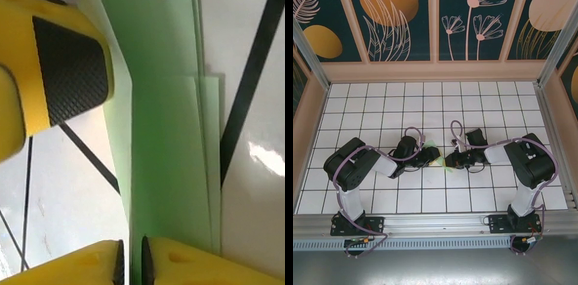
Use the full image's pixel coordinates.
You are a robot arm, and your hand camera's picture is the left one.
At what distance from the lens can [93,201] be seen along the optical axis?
134 millimetres

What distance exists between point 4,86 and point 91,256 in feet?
0.130

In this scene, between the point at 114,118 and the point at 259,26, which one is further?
the point at 114,118

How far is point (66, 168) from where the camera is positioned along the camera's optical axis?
0.148 meters

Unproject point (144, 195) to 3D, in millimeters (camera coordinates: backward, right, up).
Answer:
(-103, 1, -14)

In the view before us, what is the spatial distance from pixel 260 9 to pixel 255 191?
3.5 centimetres

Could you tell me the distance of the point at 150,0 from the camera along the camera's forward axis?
9.1 cm

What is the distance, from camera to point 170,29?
0.087 m

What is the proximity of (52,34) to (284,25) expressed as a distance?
5.4 cm

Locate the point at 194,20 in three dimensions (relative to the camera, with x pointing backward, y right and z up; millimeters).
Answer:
(-81, 11, 26)

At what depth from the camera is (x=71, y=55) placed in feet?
0.308

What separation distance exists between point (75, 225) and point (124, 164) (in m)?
0.051

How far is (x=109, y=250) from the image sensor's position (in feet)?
0.272

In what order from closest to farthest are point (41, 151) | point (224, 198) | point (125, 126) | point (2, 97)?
1. point (2, 97)
2. point (224, 198)
3. point (125, 126)
4. point (41, 151)

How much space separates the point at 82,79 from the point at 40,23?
0.68 inches

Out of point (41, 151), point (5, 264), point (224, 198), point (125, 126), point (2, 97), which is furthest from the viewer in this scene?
point (5, 264)

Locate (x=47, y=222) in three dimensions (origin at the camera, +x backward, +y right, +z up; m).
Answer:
(-0.173, -0.043, -0.035)

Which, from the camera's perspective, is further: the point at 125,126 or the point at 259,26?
the point at 125,126

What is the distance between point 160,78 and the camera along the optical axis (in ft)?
0.304

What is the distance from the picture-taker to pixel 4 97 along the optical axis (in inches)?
2.43

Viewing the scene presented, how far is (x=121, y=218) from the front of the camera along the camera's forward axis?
121 millimetres

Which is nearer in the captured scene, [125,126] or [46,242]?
[125,126]

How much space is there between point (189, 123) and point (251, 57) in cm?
2.1
